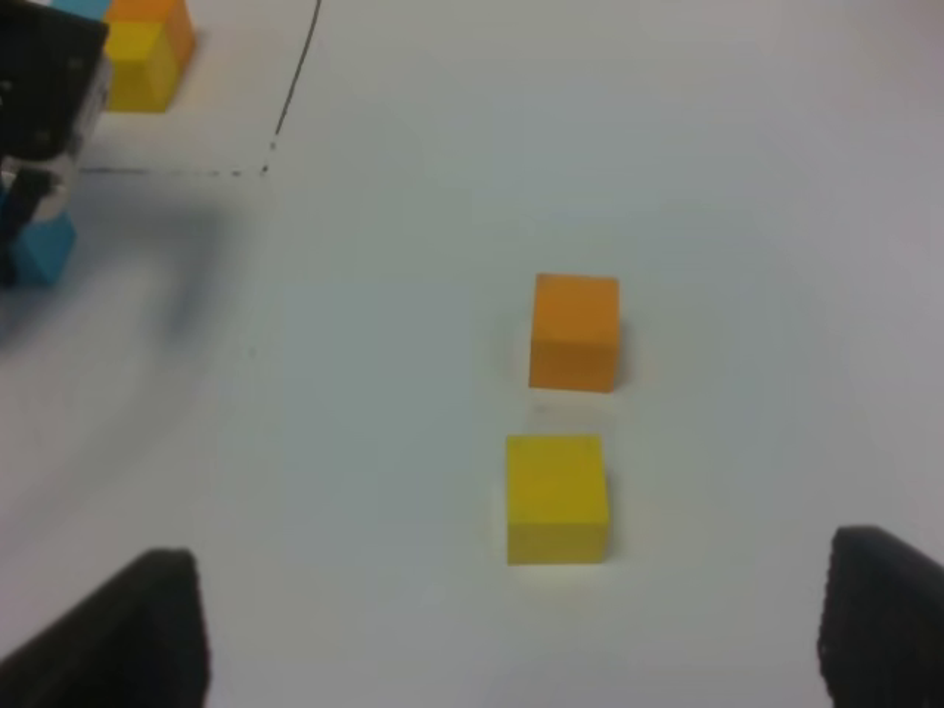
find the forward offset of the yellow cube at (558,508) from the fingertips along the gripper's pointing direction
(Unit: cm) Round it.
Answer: 20 cm ahead.
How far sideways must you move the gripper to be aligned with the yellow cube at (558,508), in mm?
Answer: About 32 mm right.
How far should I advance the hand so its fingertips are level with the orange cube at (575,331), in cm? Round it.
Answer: Looks like 28 cm.
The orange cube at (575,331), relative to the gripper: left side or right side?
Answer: Hmm, right.
